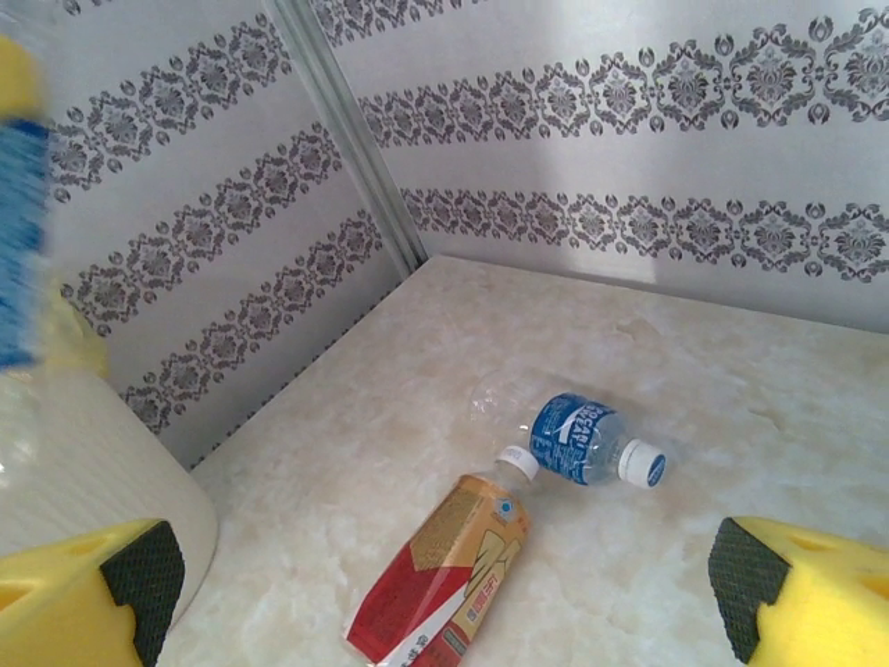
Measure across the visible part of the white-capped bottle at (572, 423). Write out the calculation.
True span: about 6.2 cm
Edge pixels: (548, 468), (588, 397)
Span in the image = sqrt((588 - 548)^2 + (468 - 397)^2) = 81 px
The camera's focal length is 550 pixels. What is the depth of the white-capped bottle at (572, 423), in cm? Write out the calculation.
Distance from the camera = focal length * true span / span in the image = 550 * 6.2 / 81 = 42.1 cm
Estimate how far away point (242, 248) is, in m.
0.690
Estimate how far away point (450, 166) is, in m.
0.677
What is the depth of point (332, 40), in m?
0.666
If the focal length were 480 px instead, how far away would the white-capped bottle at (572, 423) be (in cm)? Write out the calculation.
Distance from the camera = focal length * true span / span in the image = 480 * 6.2 / 81 = 36.7 cm
